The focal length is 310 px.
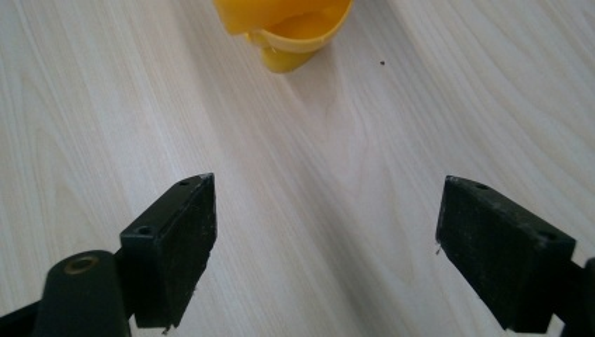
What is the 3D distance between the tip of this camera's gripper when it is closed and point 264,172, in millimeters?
81

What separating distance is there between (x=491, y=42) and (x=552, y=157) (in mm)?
81

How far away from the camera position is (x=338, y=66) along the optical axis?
7.74 inches

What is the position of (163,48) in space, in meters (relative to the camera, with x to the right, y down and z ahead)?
(-0.090, -0.082, 0.205)

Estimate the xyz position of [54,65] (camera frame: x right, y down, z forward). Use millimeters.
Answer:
(-165, -71, 206)

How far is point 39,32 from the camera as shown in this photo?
21.1cm

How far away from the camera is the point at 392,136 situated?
0.19 meters

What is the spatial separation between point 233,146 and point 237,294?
0.289 feet

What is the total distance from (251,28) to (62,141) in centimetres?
15.2

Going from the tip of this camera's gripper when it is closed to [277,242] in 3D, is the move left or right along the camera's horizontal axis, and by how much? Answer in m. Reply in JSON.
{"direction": "left", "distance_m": 0.020}

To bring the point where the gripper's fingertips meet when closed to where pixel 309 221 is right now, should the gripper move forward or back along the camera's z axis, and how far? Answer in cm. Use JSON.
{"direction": "forward", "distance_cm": 6.9}

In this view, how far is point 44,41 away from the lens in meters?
0.21

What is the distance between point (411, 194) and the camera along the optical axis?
182mm

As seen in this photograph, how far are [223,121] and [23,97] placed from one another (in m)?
0.14

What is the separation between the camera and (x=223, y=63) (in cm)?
20.1

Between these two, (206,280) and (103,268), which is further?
(206,280)

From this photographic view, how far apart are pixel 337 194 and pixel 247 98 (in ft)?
0.27

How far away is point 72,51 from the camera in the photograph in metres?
0.21

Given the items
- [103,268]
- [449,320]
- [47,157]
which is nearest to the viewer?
[103,268]

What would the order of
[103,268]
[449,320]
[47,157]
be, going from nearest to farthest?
[103,268] < [449,320] < [47,157]

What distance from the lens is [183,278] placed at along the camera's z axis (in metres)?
0.07

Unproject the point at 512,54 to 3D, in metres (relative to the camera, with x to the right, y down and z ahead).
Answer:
(0.138, -0.074, 0.193)

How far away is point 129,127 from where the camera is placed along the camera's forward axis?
7.73 inches

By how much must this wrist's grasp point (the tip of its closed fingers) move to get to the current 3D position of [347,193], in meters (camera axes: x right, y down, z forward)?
(0.022, 0.006, 0.071)

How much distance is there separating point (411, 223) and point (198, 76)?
163 millimetres

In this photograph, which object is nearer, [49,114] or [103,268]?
[103,268]
